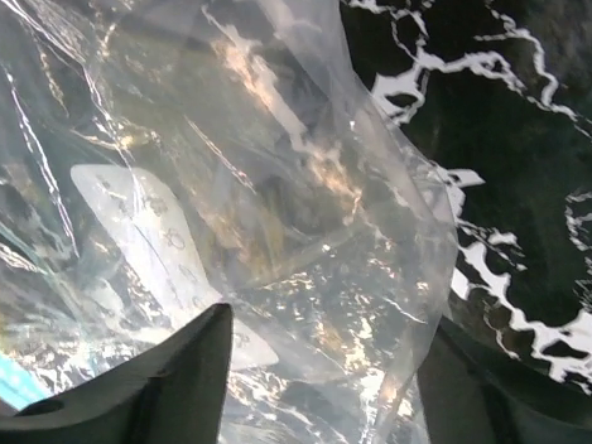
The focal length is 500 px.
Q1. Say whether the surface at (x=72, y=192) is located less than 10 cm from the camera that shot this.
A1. No

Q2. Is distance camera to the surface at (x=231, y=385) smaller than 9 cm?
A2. No

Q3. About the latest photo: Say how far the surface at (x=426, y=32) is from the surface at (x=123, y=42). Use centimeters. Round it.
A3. 8 cm

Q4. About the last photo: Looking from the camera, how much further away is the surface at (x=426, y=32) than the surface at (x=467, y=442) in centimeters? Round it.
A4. 3 cm

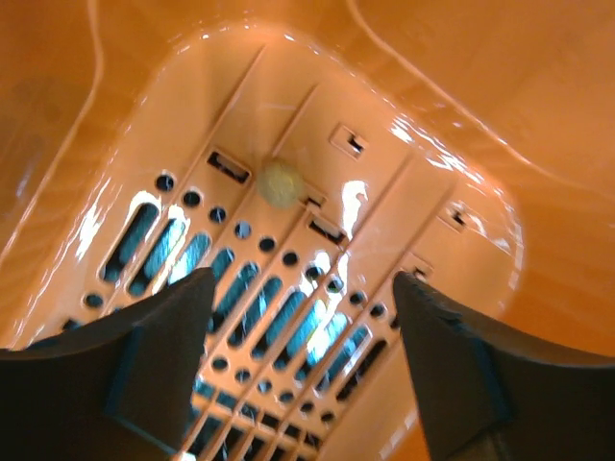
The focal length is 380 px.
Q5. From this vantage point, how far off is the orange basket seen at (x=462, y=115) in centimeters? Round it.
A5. 19 cm

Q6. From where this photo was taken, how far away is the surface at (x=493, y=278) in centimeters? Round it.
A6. 24 cm

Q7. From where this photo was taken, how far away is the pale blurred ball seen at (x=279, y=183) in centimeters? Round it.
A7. 20 cm

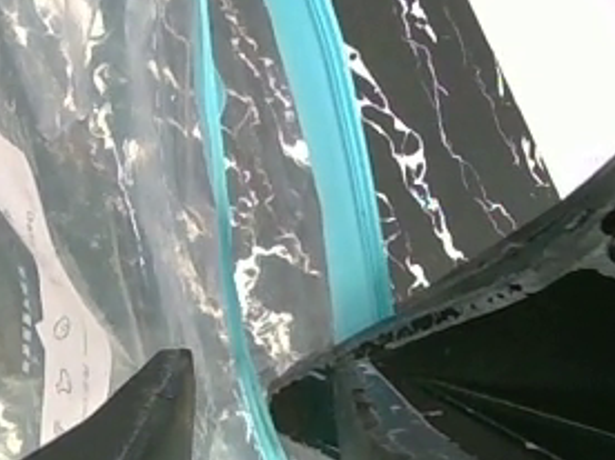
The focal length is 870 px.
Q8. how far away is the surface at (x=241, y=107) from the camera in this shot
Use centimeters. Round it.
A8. 41 cm

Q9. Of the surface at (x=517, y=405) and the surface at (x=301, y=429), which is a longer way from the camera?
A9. The surface at (x=301, y=429)

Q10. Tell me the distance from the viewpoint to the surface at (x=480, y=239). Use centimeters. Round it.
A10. 53 cm

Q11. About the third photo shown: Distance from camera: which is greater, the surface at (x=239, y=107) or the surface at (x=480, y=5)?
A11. The surface at (x=480, y=5)

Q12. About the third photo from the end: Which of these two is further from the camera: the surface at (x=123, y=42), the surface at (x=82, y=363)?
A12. The surface at (x=82, y=363)

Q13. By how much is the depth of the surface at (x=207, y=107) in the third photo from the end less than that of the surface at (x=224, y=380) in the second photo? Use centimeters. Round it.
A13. 8 cm

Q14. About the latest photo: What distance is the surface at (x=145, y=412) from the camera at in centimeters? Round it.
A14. 11 cm

